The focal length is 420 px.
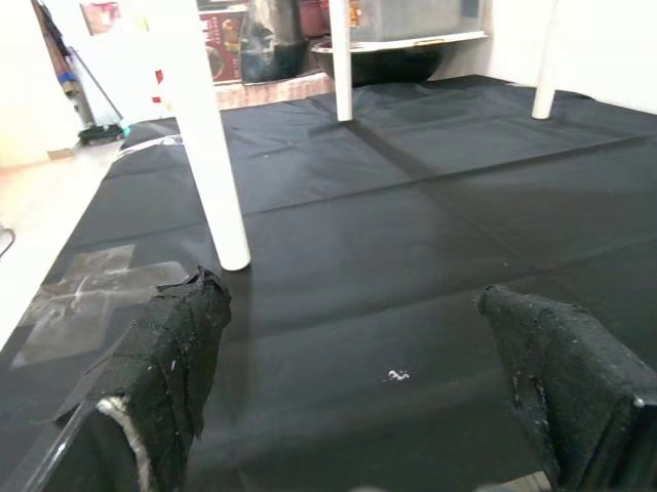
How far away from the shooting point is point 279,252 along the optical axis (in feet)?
1.206

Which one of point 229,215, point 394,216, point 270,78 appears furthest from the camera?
point 270,78

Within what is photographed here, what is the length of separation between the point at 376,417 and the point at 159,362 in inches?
6.87

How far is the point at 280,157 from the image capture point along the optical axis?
0.595m

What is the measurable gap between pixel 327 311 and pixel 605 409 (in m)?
0.238

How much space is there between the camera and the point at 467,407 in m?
0.219

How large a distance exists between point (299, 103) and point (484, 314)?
0.851m

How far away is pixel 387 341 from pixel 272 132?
1.743 feet

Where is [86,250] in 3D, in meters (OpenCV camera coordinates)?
(-0.240, 0.001, 0.403)

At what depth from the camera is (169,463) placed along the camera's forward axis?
7.1cm

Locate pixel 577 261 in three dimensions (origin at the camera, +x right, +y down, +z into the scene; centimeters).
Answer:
(19.1, 1.0, 32.1)

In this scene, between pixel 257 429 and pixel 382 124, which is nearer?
pixel 257 429

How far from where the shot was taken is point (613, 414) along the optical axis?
61mm

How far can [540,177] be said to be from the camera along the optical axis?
46.2 centimetres

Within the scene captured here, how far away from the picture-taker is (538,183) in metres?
0.450

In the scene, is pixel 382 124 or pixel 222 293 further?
pixel 382 124

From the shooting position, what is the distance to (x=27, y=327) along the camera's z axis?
310 mm

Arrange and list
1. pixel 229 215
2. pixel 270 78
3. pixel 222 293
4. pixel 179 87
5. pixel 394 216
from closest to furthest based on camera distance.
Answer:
pixel 222 293 < pixel 179 87 < pixel 229 215 < pixel 394 216 < pixel 270 78

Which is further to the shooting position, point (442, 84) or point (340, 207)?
point (442, 84)

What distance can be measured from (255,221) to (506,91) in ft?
2.160

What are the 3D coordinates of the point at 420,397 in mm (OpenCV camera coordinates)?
(48, 81, 227)

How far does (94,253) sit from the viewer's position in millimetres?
397

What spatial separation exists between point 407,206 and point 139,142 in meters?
0.518
